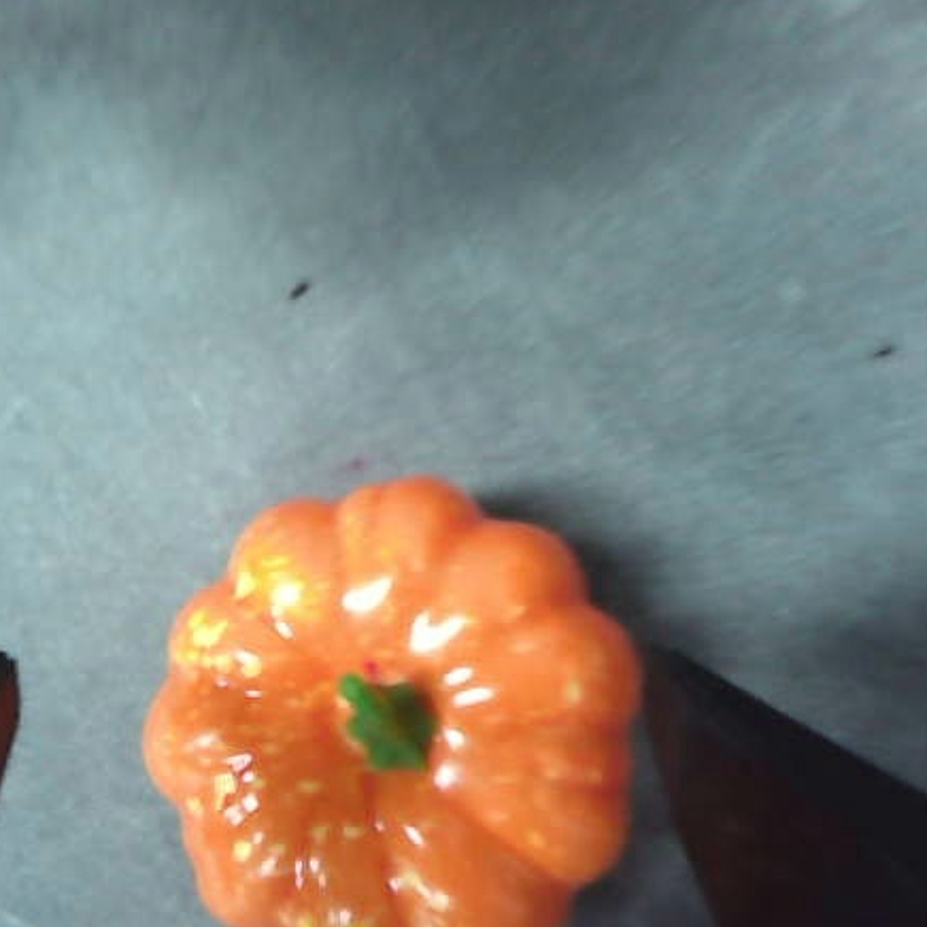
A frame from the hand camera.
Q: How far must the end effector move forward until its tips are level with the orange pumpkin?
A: About 0.4 inches.
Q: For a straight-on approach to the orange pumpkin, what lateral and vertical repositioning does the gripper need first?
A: Slide 0.3 inches right and 0.7 inches down.
